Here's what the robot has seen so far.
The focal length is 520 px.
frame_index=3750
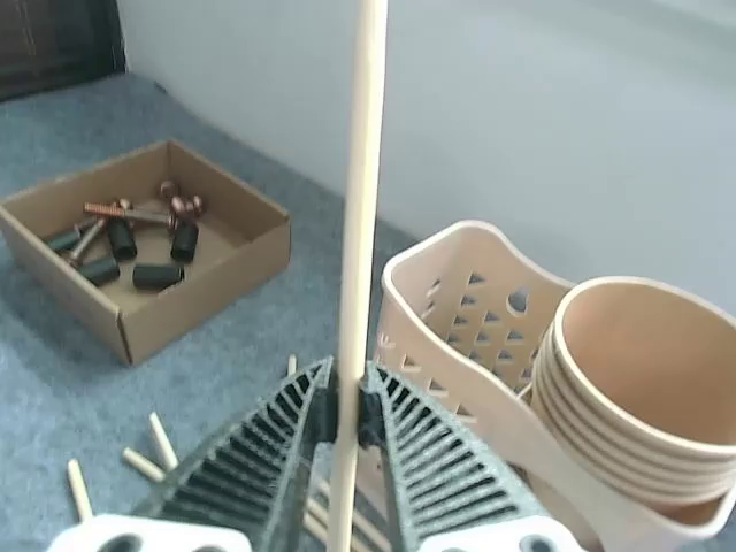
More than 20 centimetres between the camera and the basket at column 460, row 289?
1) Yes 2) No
1
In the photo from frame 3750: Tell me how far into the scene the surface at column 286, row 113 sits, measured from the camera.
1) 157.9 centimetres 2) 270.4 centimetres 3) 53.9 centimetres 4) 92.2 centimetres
3
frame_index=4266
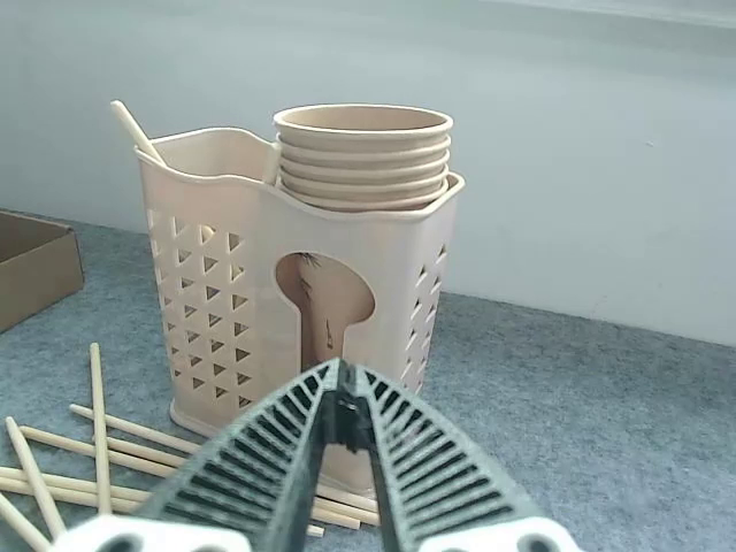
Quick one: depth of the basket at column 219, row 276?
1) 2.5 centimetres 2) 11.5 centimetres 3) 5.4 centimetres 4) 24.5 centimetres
4
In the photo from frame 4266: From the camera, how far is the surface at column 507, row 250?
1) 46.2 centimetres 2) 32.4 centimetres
1
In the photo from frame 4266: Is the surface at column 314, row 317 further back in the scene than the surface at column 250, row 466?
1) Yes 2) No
1
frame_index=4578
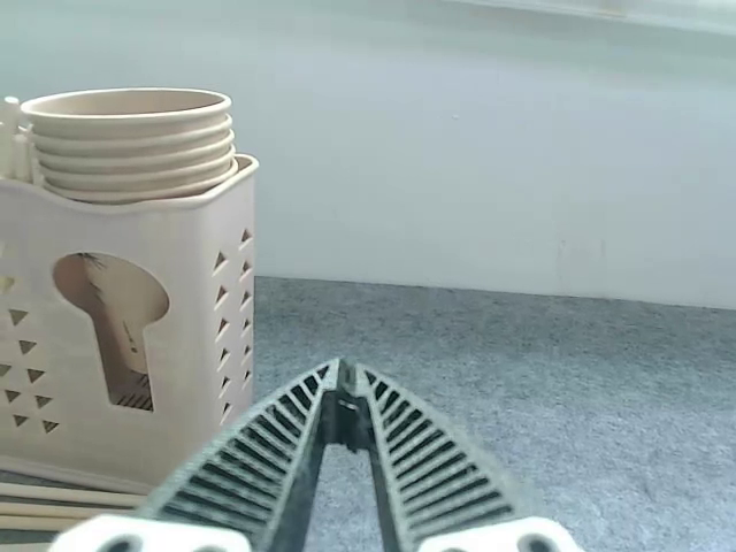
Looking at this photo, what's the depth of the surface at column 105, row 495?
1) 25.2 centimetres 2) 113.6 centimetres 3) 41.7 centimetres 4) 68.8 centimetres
1
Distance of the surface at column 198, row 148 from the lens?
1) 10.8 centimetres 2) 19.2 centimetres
2
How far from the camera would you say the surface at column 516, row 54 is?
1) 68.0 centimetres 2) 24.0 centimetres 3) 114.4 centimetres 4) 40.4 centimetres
4
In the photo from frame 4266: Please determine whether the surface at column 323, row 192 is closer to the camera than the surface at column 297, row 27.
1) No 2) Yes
2
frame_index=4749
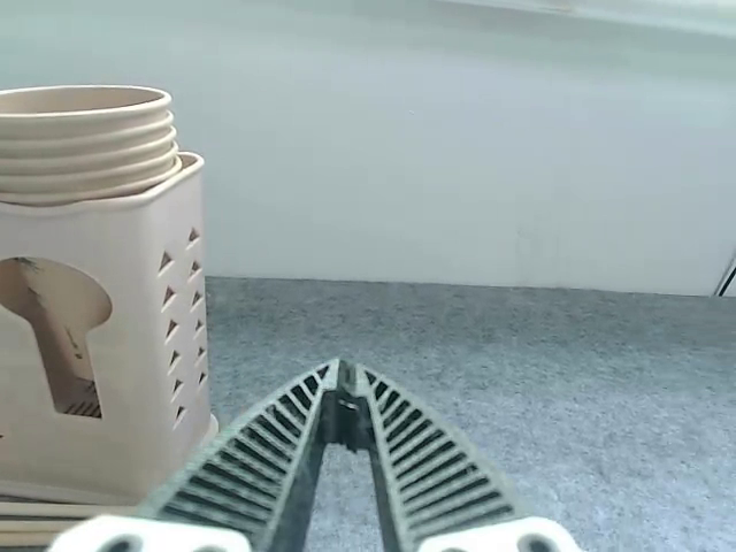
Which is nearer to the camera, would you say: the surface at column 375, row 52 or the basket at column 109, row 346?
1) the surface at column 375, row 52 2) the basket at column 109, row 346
2
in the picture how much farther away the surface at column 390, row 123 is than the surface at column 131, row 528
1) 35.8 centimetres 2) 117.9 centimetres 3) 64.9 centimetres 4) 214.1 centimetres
1
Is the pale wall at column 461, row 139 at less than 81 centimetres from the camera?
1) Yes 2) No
1
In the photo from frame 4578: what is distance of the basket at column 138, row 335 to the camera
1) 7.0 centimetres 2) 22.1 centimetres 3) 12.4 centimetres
2
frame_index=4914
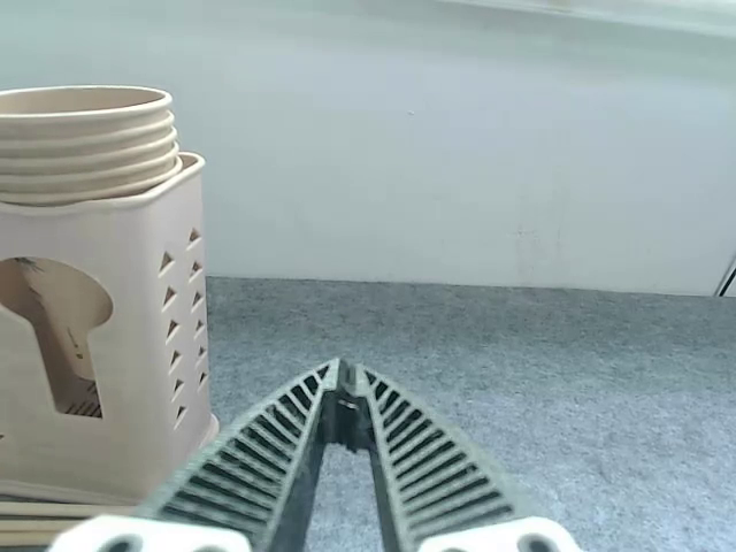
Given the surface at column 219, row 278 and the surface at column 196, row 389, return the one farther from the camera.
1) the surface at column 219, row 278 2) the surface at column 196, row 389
1
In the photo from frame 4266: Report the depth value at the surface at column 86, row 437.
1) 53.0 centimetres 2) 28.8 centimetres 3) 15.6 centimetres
2
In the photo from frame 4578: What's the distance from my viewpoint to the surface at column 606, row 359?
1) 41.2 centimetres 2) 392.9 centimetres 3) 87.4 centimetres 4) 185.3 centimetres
1
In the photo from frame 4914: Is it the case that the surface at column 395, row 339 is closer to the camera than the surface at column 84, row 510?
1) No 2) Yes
1
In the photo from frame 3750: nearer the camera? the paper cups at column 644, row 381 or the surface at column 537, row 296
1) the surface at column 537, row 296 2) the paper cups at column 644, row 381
2
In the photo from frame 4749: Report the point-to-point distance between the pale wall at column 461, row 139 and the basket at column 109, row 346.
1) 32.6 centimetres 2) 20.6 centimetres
1
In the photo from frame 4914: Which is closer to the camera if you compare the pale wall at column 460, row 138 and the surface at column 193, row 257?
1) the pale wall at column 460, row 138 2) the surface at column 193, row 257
2
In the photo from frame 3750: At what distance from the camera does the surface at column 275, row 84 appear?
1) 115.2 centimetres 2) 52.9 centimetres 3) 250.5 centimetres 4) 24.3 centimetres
2
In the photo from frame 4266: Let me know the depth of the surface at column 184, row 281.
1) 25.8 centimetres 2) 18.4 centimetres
1
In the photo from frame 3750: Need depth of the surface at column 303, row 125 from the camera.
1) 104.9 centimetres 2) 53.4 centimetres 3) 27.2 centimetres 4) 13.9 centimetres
2
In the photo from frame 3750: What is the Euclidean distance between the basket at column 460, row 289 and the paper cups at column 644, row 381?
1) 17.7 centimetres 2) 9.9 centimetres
2
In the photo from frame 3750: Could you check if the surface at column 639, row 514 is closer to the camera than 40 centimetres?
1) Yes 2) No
1
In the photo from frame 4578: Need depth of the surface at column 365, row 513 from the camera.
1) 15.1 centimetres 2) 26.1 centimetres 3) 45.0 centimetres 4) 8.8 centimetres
2
